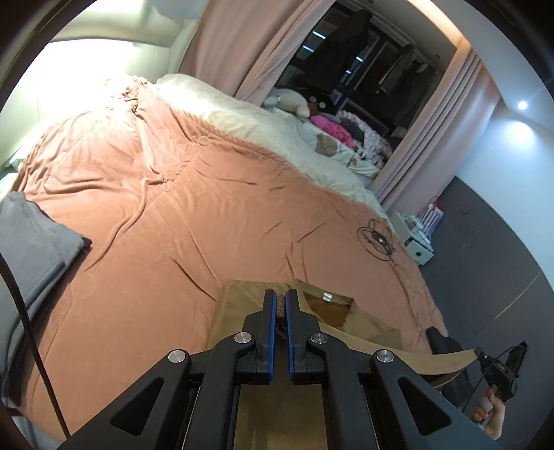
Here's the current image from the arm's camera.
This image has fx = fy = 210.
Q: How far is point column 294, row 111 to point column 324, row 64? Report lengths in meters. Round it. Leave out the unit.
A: 0.55
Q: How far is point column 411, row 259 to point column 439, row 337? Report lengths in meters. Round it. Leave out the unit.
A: 0.52
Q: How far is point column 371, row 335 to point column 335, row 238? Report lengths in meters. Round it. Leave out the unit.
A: 0.38
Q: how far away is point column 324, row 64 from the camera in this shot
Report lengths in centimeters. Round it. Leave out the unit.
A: 125
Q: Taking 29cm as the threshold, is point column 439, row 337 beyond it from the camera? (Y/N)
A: Y
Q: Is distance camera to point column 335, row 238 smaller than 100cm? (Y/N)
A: Y
